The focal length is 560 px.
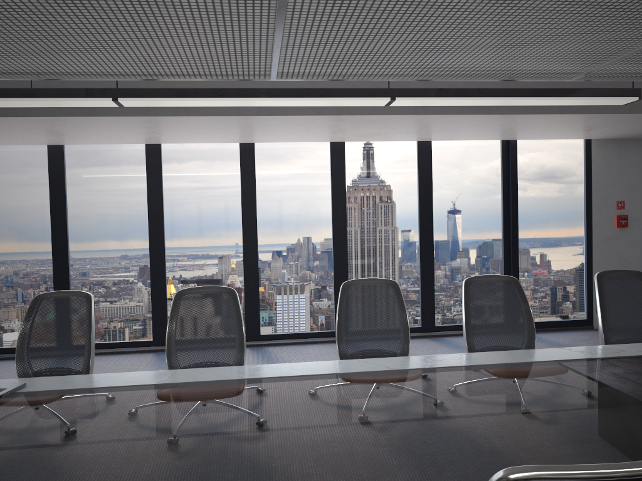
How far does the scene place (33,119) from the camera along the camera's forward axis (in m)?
4.98

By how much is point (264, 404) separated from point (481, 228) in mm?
5531

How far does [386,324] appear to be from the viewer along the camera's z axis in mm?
3647

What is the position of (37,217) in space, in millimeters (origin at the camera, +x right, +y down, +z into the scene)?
(-3434, -278, 6745)

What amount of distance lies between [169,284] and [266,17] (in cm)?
539

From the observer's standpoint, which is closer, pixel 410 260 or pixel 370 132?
pixel 370 132

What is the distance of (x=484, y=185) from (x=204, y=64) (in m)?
5.51

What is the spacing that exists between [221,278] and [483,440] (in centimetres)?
533

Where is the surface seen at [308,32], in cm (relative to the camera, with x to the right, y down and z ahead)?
(-5, -82, 220)

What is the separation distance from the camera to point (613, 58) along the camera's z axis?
2.65m

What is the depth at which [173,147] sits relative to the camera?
6902mm

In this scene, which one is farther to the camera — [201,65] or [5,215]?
[5,215]

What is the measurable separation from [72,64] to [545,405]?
259 centimetres

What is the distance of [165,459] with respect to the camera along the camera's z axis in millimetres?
1948

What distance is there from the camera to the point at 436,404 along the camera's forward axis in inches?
96.0

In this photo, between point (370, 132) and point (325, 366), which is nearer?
point (325, 366)

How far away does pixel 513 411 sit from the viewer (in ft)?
7.66

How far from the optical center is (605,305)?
3.75 m

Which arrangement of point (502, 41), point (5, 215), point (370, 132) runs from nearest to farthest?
point (502, 41), point (370, 132), point (5, 215)

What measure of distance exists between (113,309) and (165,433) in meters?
5.09

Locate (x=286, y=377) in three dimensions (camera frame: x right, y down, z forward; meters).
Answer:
(-0.18, 0.72, 2.93)

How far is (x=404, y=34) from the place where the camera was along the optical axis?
88.8 inches

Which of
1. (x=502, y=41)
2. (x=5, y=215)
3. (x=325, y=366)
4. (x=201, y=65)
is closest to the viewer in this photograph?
(x=502, y=41)
